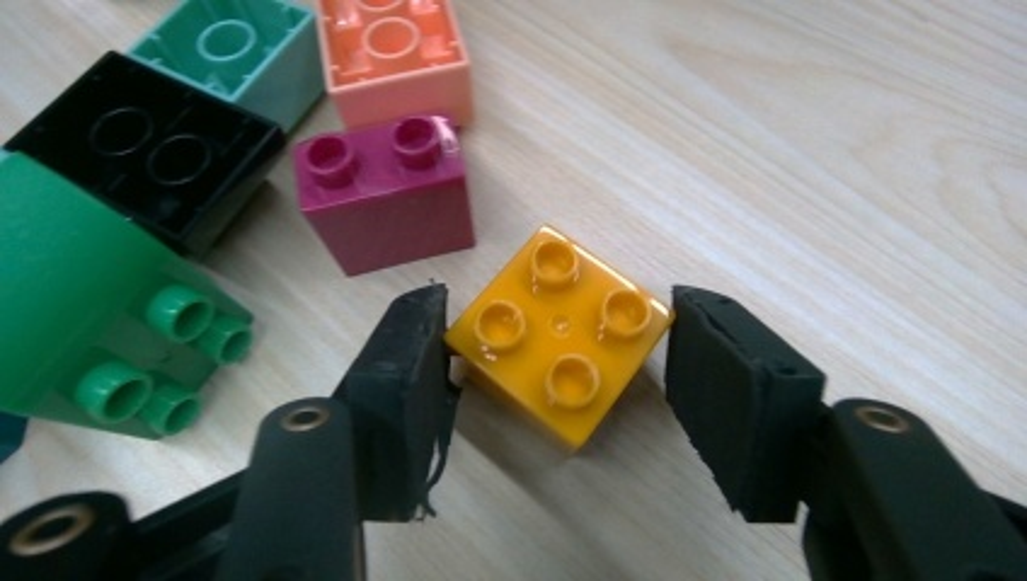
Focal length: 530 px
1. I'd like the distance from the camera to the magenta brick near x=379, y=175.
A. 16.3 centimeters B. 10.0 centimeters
B
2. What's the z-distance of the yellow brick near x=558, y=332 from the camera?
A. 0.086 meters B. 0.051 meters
A
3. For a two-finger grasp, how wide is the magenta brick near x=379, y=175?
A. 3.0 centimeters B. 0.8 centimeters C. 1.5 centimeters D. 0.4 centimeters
A
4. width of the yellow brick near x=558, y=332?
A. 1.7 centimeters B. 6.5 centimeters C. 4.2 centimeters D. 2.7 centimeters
D
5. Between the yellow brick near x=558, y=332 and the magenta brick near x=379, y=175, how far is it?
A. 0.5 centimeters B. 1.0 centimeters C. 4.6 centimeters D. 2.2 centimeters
C
